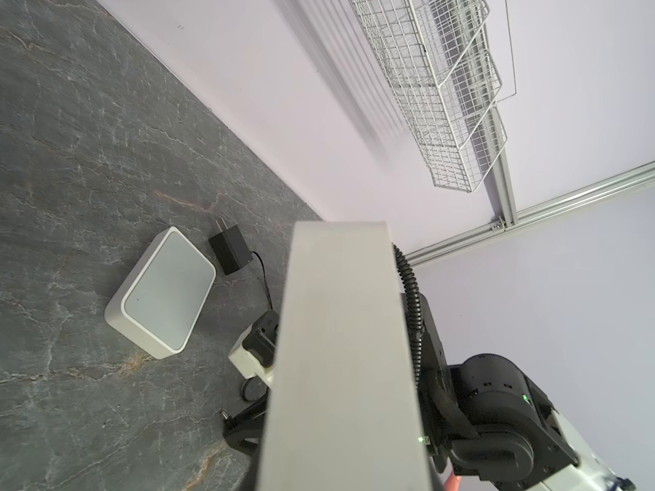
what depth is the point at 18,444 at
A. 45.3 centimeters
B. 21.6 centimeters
B.
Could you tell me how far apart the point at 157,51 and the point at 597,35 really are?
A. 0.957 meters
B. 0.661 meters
B.
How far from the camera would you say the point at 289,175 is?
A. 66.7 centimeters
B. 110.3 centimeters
A.
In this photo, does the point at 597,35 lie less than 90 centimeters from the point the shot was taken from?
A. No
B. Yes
B.
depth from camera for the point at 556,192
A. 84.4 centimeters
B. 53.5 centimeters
A.
